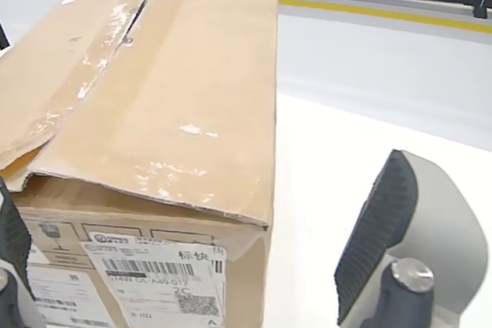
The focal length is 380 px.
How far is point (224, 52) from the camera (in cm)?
29.3
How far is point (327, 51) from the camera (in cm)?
177.1
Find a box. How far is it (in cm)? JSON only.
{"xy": [126, 123], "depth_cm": 23.0}
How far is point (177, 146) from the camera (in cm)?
21.5
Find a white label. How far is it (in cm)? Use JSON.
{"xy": [168, 286], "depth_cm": 24.3}
